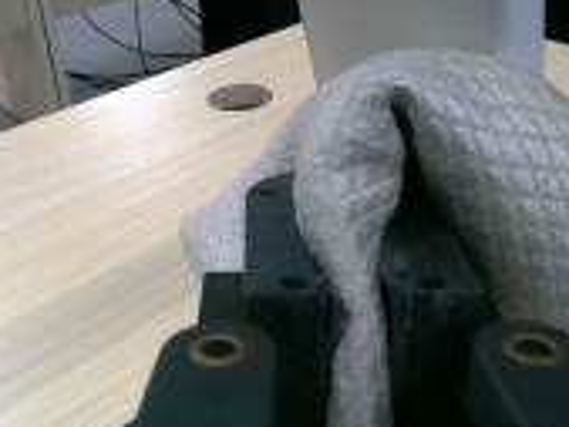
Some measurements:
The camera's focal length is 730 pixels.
1. Quick one: depth of the cloth @ column 520, row 216?
~0.091 m
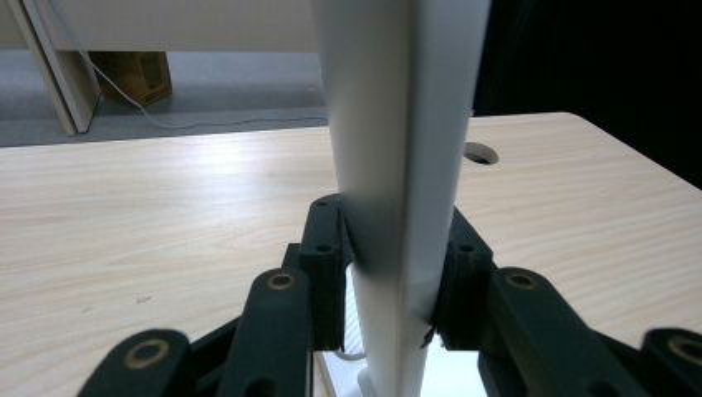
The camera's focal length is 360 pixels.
2. Quick one: depth of the surface at column 60, row 242?
~0.267 m
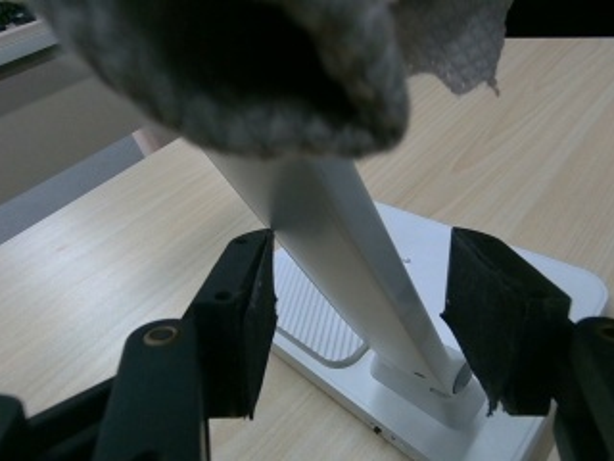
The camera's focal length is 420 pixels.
3. Quick one: depth of the lamp stem @ column 346, row 250?
~0.098 m
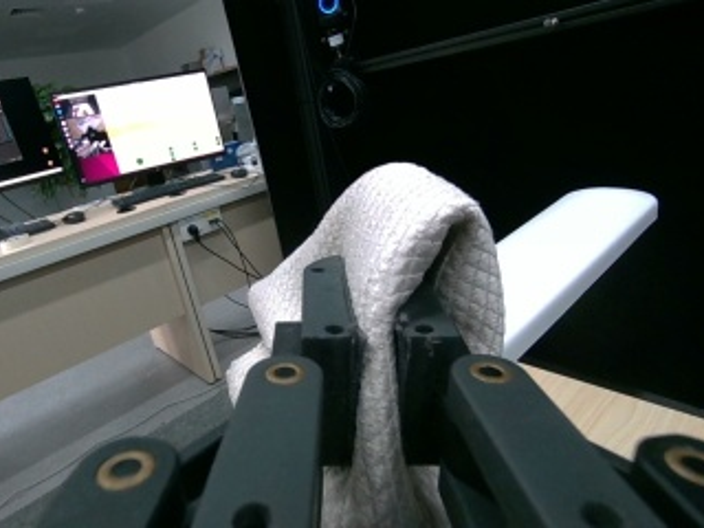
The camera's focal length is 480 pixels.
4. Quick one: depth of the surface at column 265, row 117?
~1.516 m
